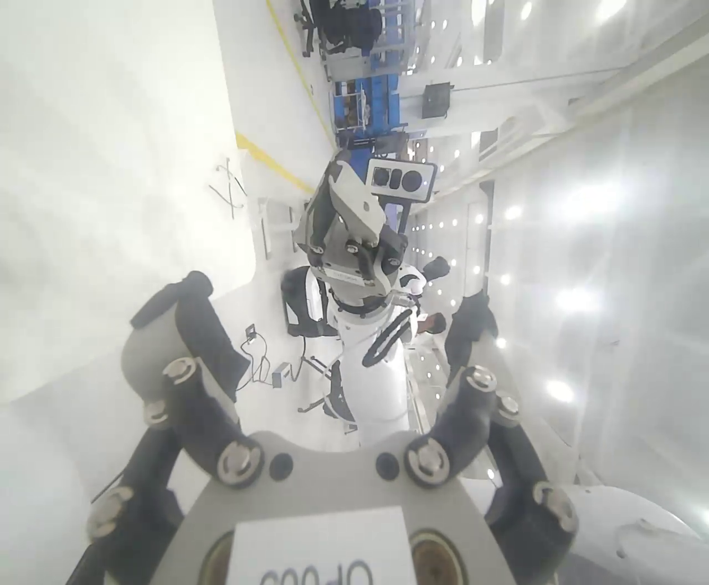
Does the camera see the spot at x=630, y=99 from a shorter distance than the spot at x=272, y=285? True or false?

False

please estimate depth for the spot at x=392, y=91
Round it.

5.4m

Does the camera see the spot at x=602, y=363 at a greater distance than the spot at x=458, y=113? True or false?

False

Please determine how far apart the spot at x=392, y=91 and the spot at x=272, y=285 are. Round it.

5.7m

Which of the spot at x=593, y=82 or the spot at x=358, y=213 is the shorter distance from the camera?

The spot at x=358, y=213

